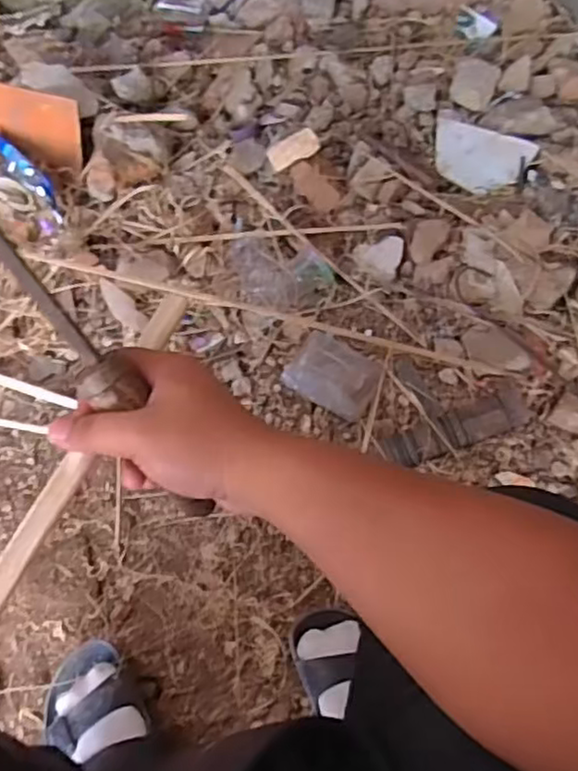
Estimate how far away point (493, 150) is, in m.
1.053
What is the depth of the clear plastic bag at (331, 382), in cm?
87.7
